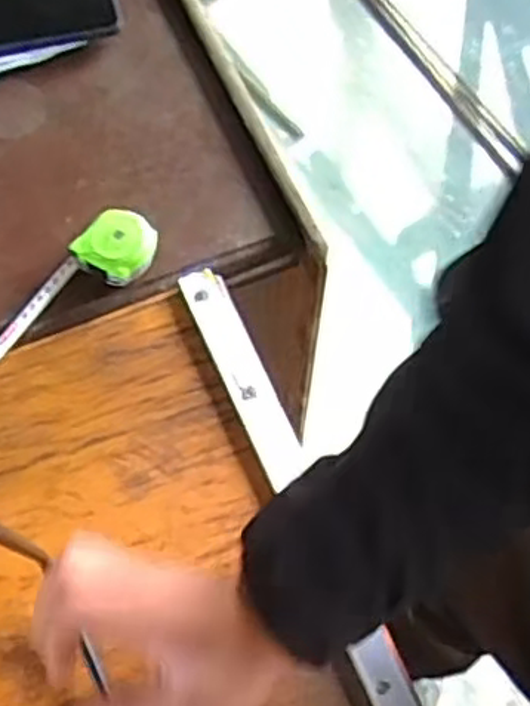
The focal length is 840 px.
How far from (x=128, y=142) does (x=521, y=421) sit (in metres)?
0.469

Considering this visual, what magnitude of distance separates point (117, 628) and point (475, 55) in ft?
5.584

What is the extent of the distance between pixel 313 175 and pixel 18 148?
1052 mm

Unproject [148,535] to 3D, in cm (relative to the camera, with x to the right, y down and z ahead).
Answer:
(-9.1, 14.3, 63.9)

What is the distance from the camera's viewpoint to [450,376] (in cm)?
43.8

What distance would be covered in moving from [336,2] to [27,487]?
5.229ft

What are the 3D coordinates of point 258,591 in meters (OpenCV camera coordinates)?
(-0.004, 0.137, 0.471)

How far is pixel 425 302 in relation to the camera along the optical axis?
1647mm

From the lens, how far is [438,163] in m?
1.820

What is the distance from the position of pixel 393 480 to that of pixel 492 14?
1.730m

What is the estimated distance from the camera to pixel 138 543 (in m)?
0.635

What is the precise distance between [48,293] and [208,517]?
229 millimetres

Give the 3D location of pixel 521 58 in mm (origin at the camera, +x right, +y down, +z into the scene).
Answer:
(505, -584, 1908)

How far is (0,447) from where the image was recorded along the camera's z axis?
0.651 m

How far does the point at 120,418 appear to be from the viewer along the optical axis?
67.5cm

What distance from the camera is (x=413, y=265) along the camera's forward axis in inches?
64.33

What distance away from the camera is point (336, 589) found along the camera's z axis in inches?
18.24

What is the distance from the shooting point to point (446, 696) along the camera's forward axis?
1333 mm
